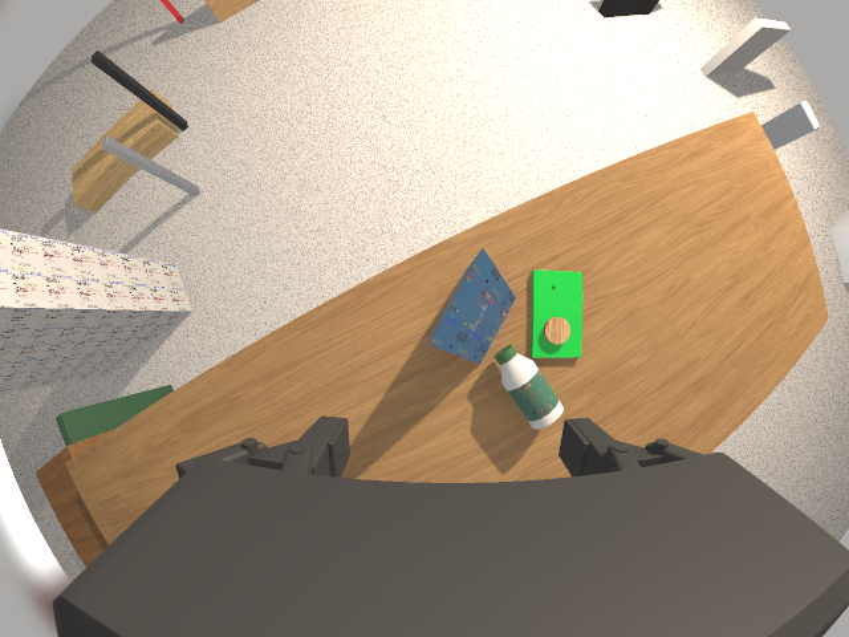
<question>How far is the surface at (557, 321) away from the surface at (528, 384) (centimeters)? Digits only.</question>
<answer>10.4</answer>
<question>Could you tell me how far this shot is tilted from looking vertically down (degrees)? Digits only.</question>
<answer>1</answer>
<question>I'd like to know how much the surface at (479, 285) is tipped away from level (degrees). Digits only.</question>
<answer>63</answer>
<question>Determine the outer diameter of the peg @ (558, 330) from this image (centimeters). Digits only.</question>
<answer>3.9</answer>
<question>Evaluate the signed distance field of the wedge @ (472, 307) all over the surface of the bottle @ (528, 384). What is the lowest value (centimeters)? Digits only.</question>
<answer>1.5</answer>
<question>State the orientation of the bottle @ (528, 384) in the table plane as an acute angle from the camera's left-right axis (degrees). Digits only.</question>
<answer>55</answer>
